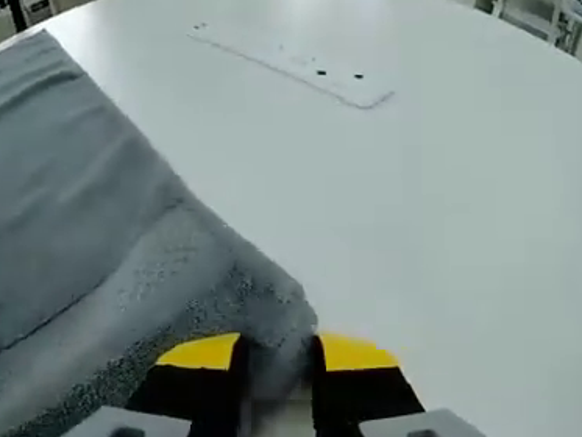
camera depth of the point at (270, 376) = 11.0cm
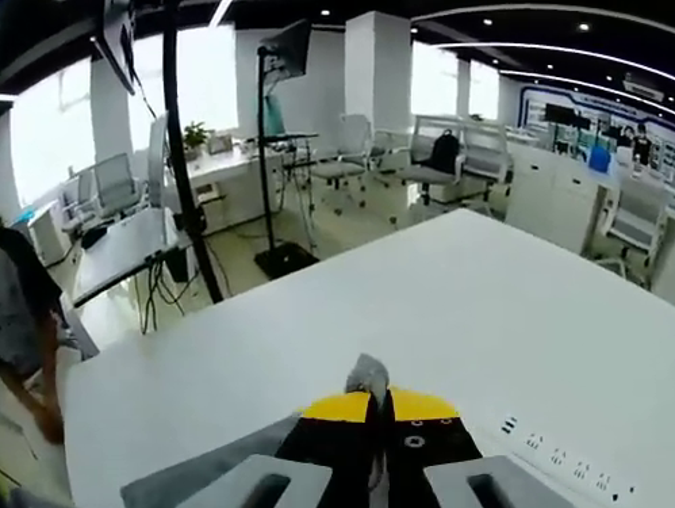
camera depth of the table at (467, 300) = 48.9cm
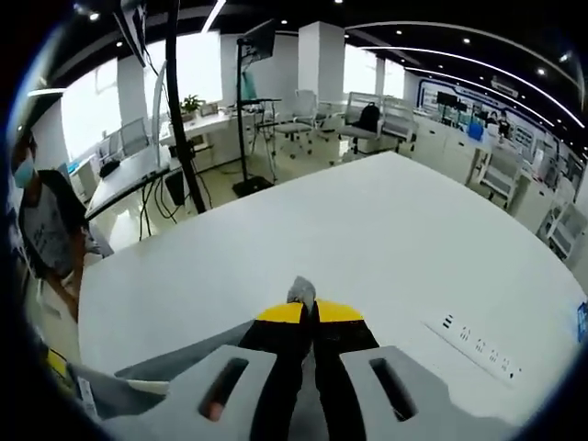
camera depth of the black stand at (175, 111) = 41.1cm
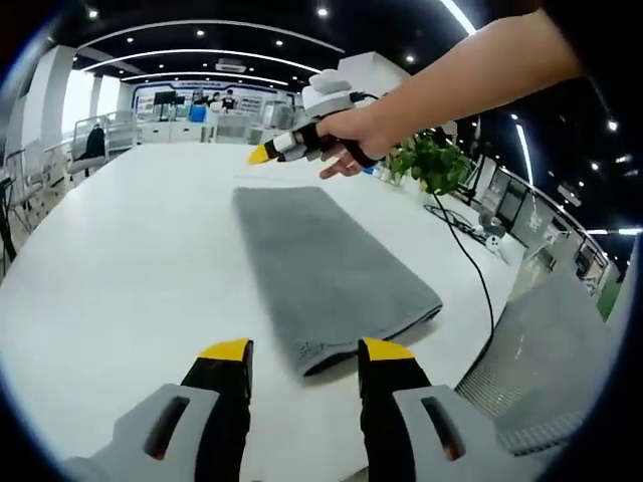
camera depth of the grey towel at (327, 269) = 26.3cm
